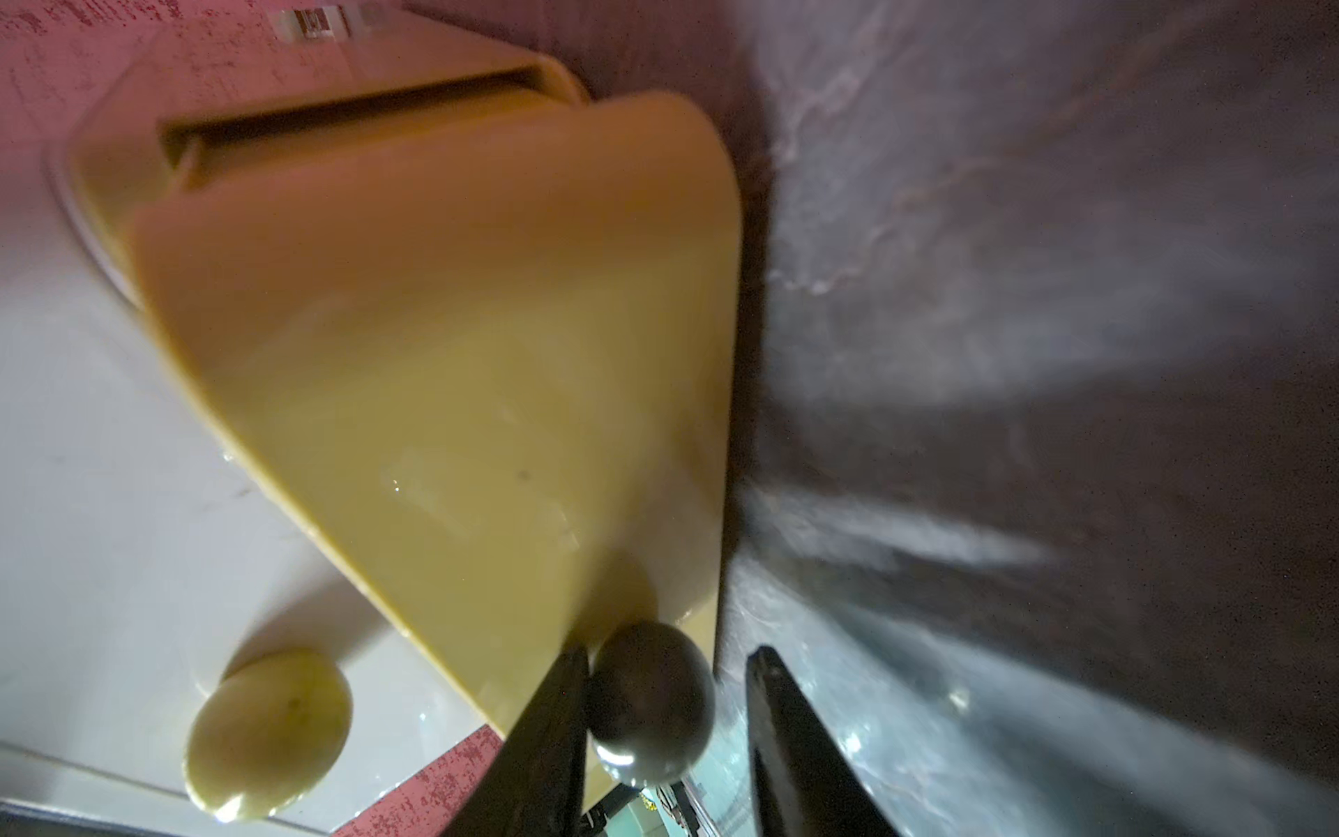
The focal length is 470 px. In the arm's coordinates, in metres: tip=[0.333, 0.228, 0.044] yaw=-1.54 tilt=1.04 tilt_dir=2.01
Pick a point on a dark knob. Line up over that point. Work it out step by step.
Dark knob: at (648, 704)
Spot straight below the gripper: (664, 677)
Error right in the image ≈ 0.003 m
Error up in the image ≈ 0.007 m (measured parallel to the ground, though from here the point appears below the landing spot)
Image right, in the arm's axes = (cos(yaw), sin(yaw)) = (cos(-1.54), sin(-1.54)) = (0.031, -1.000)
Image up, in the arm's axes = (-sin(yaw), cos(yaw)) = (1.000, 0.031)
Move = error right × image right + error up × image up = 0.003 × (0.031, -1.000) + 0.007 × (1.000, 0.031) = (0.007, -0.003) m
Goal = tip + move = (0.333, 0.228) + (0.007, -0.003) = (0.340, 0.225) m
Length of the move = √(0.007² + (-0.003)²) = 0.008 m
Lined up already (within 0.02 m)? 0.008 < 0.02, so yes
